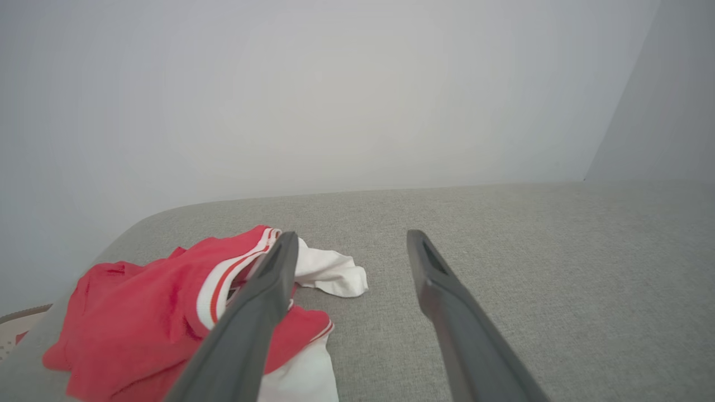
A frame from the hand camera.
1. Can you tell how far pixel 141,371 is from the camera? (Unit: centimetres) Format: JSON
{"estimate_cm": 14.0}
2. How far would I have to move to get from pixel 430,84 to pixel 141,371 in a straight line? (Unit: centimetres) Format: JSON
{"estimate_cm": 59.5}
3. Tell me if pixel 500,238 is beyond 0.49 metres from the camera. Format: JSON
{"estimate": false}
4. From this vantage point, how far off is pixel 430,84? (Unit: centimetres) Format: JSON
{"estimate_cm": 54.7}
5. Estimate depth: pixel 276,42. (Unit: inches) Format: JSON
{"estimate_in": 18.8}
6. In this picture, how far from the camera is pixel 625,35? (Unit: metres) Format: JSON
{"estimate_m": 0.528}
